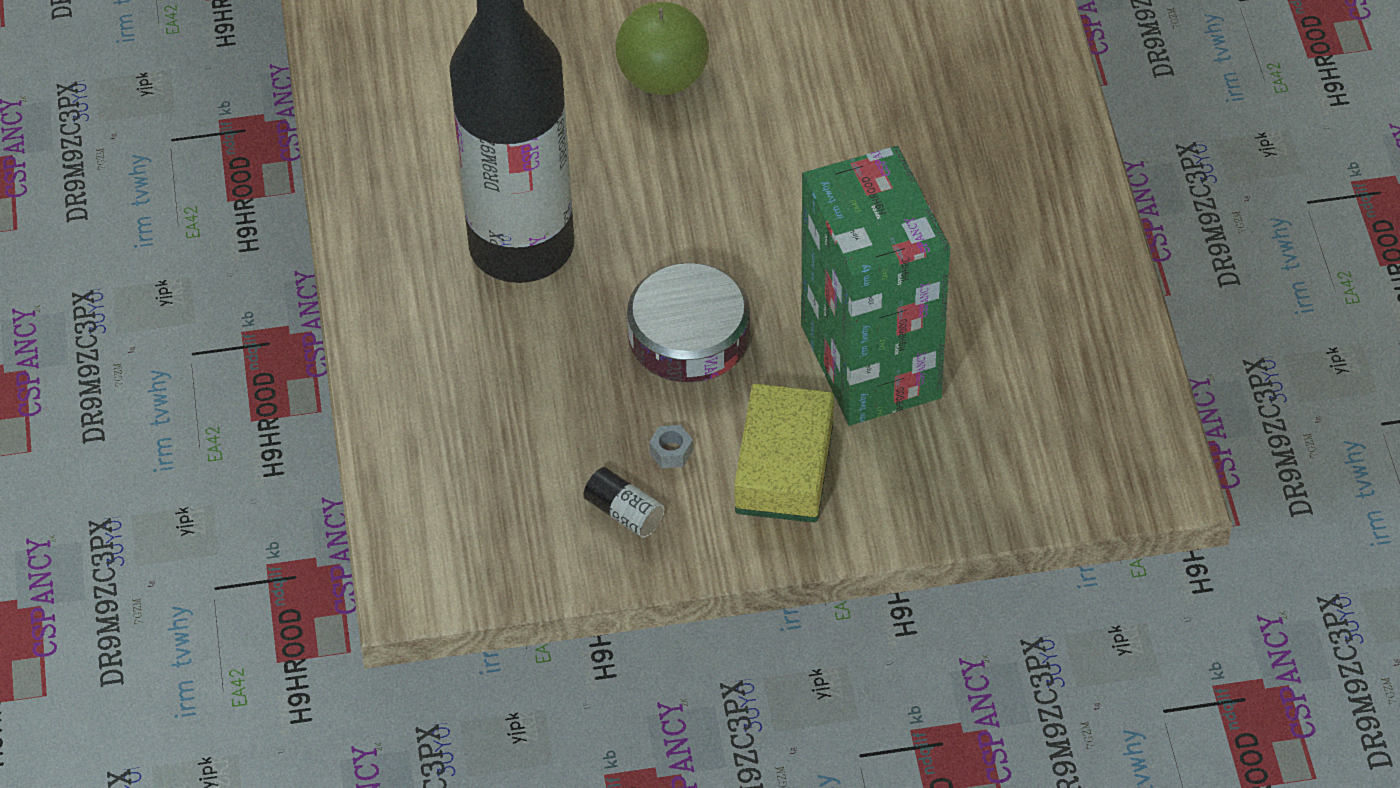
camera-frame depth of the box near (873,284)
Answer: Approx. 2.42 m.
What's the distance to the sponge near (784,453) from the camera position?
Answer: Approx. 2.49 m.
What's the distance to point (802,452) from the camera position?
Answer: Approx. 2.49 m.
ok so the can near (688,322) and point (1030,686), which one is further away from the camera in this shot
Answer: Point (1030,686).
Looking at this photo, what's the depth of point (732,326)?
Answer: Approx. 2.55 m.
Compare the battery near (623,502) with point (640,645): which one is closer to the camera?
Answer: The battery near (623,502).
